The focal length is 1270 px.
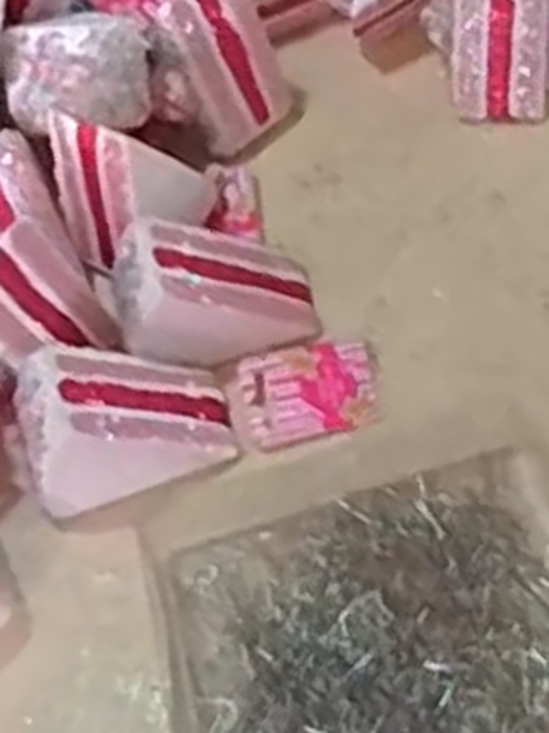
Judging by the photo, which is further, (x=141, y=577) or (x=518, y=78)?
(x=518, y=78)

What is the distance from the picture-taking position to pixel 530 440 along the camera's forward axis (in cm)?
56.7

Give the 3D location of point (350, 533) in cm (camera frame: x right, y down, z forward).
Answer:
(3.4, 7.3, 56.0)

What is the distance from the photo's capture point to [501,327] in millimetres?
607

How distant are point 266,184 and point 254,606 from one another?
0.788 feet

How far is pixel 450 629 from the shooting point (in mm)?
524

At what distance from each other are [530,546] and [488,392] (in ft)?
0.262

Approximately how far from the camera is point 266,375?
0.611 metres

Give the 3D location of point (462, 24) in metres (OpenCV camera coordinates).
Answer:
(0.101, -0.185, 0.674)

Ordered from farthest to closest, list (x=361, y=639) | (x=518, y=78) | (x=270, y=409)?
1. (x=518, y=78)
2. (x=270, y=409)
3. (x=361, y=639)

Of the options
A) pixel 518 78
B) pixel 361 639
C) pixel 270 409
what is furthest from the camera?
pixel 518 78

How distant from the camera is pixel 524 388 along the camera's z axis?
583 millimetres

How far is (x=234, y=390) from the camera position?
0.612 metres

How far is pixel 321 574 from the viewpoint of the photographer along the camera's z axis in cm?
55.2

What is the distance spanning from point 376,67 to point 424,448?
0.252m

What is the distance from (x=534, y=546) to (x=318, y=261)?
0.193 meters

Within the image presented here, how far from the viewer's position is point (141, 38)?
0.660m

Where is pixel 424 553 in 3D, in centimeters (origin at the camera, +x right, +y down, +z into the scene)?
(6.5, 8.0, 54.6)

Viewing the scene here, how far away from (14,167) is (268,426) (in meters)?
0.192

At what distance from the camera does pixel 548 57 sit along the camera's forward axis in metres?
0.675

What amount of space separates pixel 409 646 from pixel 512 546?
62mm

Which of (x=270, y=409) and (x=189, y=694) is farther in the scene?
(x=270, y=409)
